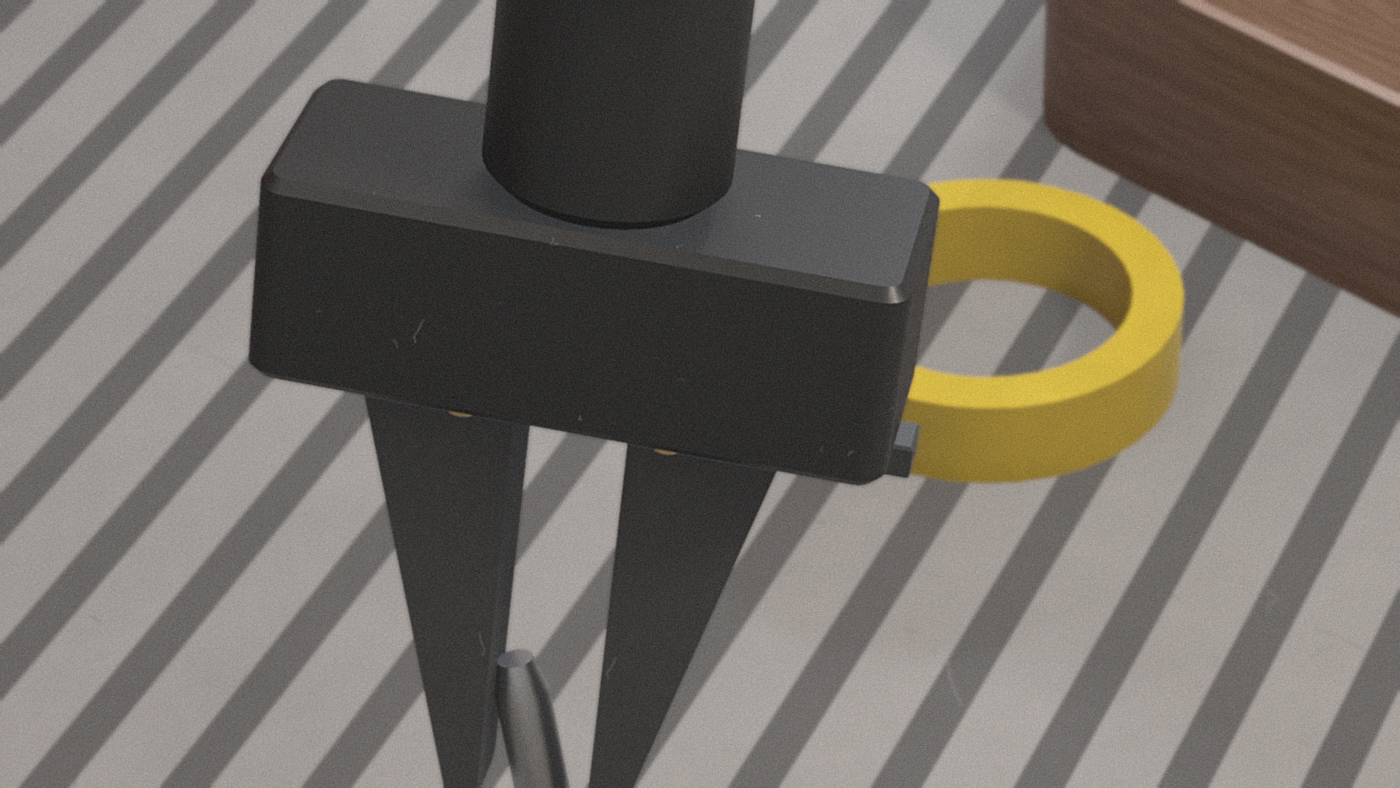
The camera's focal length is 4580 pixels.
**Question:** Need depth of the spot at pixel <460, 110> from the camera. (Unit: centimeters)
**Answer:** About 75.5 centimeters.

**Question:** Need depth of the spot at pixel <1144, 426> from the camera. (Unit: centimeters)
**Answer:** About 117.3 centimeters.

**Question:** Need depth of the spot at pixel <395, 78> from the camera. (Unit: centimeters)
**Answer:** About 131.8 centimeters.

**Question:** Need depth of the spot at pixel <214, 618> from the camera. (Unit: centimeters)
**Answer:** About 112.5 centimeters.

